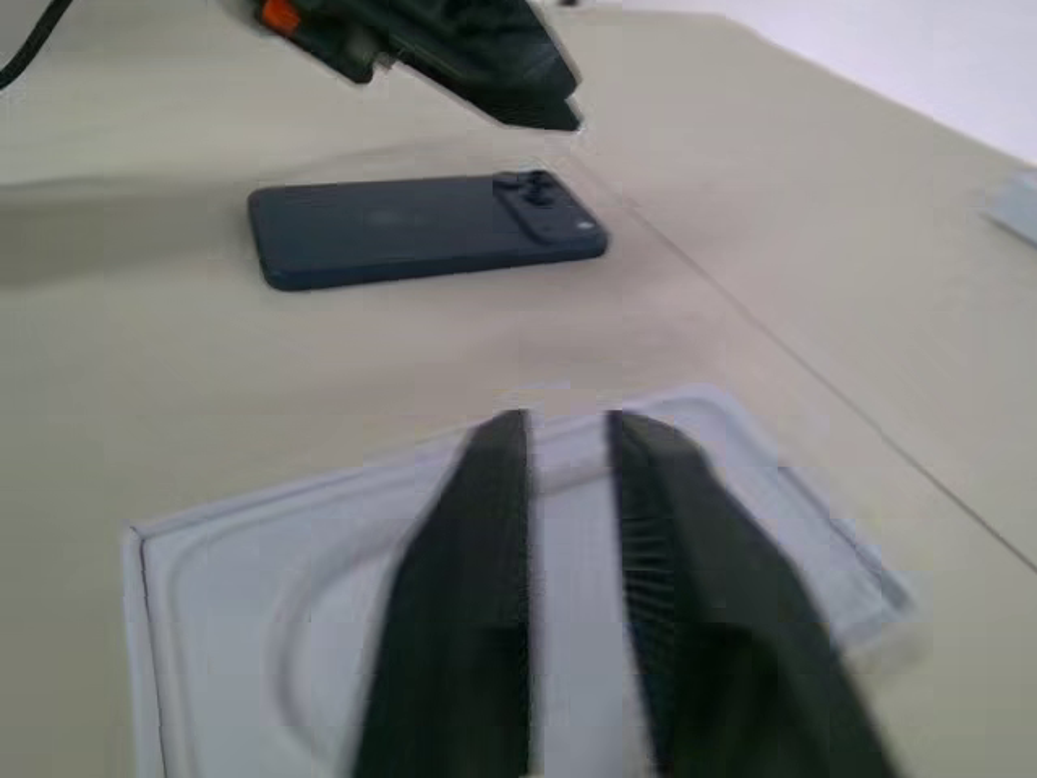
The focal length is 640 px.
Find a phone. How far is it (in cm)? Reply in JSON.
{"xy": [506, 214], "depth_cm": 30.9}
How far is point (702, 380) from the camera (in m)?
0.248
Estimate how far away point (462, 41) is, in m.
0.178
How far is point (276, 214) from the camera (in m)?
0.277
